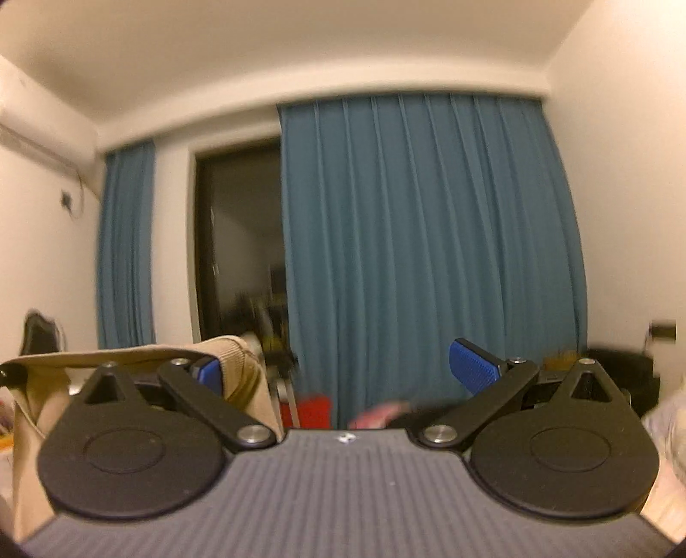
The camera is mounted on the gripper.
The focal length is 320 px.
In this image, the depth of the surface at [612, 292] is roughly 1.34 m.
The range from the camera to the surface at [360, 190] is 1.70 m.
Depth-wise, of the surface at [210, 301] and the surface at [387, 23], the nearer is the surface at [387, 23].
From the viewpoint of this photo, the surface at [336, 203] is 1.69 m away.
In camera coordinates, the surface at [521, 131] has a depth of 1.70 m.
The surface at [532, 159] appears at a camera distance of 1.68 m.
The direct distance between the surface at [360, 190] and the surface at [336, 203] works out to 0.15 m.
